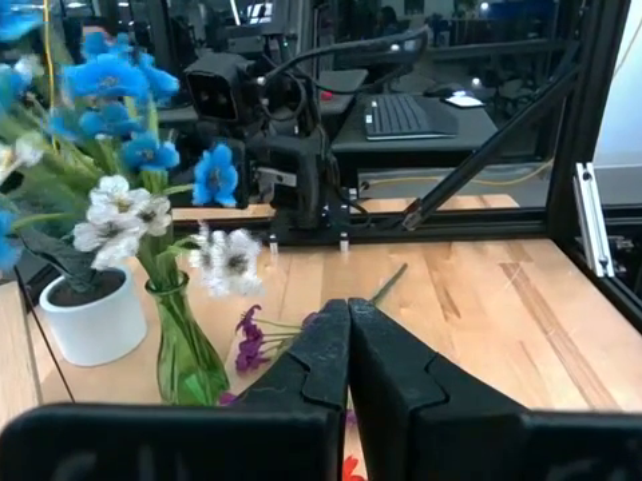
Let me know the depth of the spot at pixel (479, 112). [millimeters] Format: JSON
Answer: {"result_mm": 1106}
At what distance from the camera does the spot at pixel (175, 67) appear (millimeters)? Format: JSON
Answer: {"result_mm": 980}
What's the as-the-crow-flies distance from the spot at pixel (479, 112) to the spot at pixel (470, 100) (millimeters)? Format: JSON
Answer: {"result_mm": 117}
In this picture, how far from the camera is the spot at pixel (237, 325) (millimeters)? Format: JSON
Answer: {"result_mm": 503}
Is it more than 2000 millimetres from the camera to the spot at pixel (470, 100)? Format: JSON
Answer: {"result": false}
